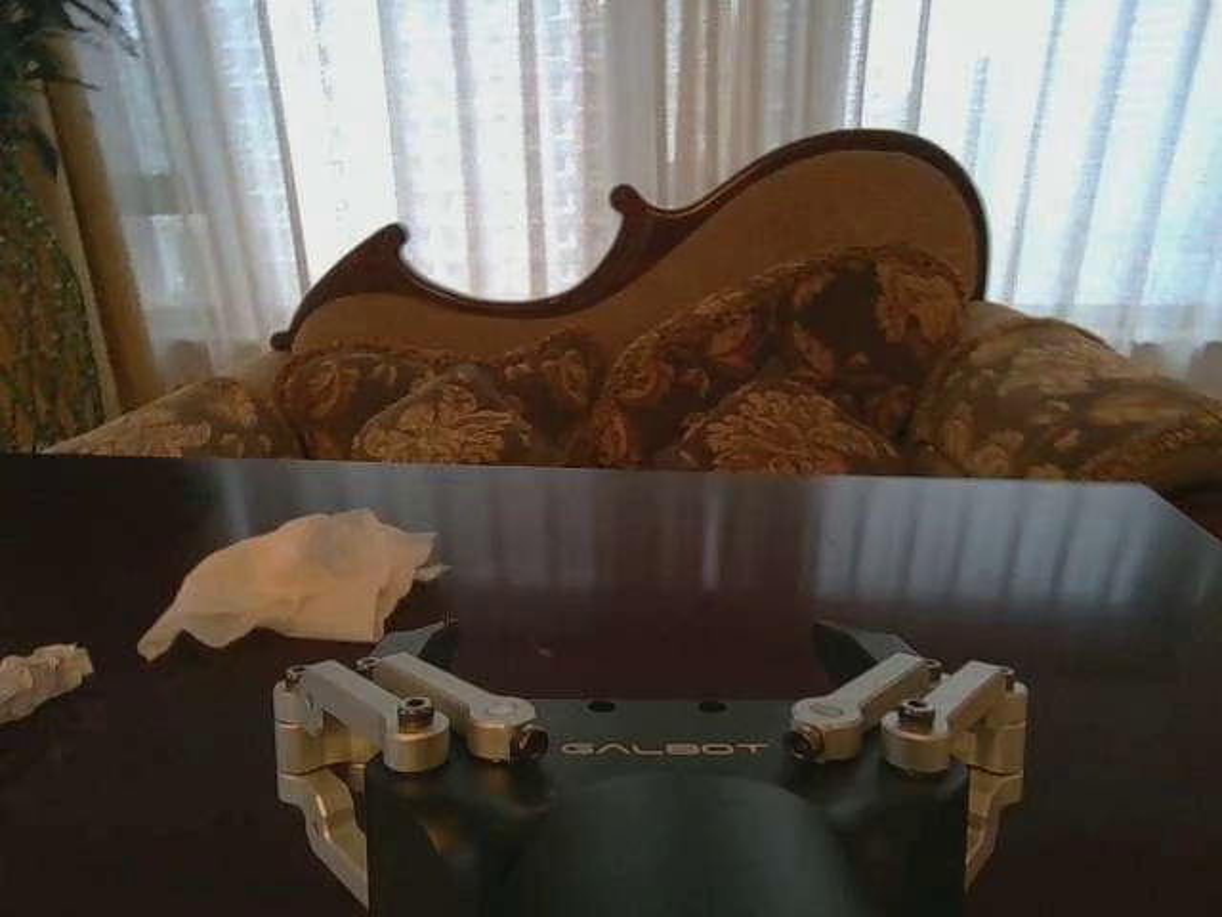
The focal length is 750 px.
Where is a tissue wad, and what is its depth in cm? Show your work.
Position in the image: (298, 575)
Edge pixels: (177, 591), (446, 570)
Apparent span = √((446 - 177)² + (591 - 570)²) = 270 px
Actual span ≈ 14.6 cm
Depth = focal length × actual span / apparent span = 750 × 14.6 / 270 = 40.6 cm
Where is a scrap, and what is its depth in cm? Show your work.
Position in the image: (41, 675)
Edge pixels: (35, 650), (48, 700)
Apparent span = √((48 - 35)² + (700 - 650)²) = 52 px
Actual span ≈ 2.4 cm
Depth = focal length × actual span / apparent span = 750 × 2.4 / 52 = 34.6 cm
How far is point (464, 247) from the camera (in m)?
2.358
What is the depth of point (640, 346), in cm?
155.6
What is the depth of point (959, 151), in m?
2.117
